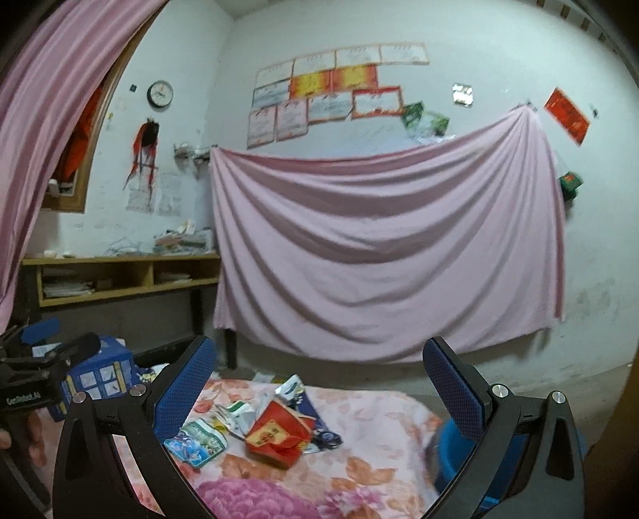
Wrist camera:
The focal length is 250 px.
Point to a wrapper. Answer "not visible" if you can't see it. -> 197,441
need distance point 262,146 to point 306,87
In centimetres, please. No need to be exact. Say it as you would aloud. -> Forty-seven centimetres
